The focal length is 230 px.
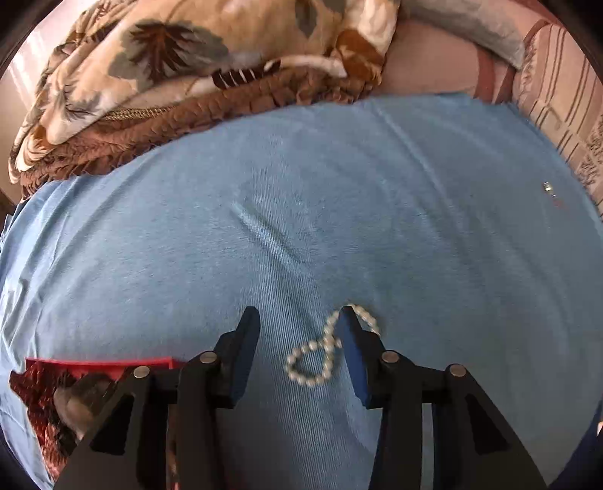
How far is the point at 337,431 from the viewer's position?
11.1 cm

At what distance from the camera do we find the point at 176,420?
4.6 centimetres

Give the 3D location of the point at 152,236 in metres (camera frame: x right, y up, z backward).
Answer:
(-0.137, 0.014, -0.183)

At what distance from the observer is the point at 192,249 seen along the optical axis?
0.571 feet

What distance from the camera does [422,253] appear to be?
16.1cm

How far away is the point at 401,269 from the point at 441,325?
0.052 metres

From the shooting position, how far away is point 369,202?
184 millimetres

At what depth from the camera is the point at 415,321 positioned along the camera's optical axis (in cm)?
13.9

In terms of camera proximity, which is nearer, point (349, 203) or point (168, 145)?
point (349, 203)

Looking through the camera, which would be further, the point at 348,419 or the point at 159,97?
the point at 159,97

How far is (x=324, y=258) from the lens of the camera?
164mm

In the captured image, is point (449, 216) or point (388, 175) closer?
point (449, 216)

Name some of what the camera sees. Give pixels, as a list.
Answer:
- pearl bracelet (324, 354)

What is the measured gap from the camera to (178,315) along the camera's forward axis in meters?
0.150

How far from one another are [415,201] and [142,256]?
0.820 ft

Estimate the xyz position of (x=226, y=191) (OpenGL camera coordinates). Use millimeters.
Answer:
(-67, 56, -200)

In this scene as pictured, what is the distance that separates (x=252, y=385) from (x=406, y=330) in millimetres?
107

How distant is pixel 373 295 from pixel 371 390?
94 mm
